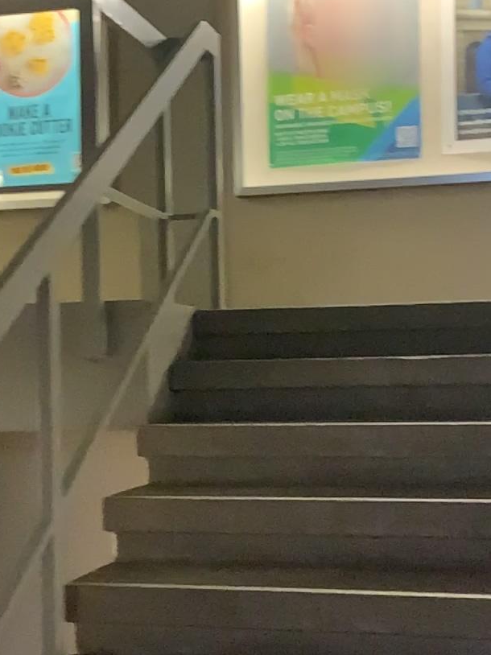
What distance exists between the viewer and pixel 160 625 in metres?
2.78

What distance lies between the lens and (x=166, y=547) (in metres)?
3.06

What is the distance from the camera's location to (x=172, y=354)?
3.77 m

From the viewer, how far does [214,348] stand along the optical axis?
3800mm

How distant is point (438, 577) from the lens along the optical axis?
9.27ft

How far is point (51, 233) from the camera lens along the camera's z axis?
2.78 m

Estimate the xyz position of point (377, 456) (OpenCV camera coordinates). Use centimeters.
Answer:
(33, 33, 328)

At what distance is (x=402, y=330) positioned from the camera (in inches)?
151

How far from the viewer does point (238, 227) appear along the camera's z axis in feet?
14.4

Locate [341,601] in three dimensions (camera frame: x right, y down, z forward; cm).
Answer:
(20, 58, 275)

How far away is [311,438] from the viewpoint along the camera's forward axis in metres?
3.34
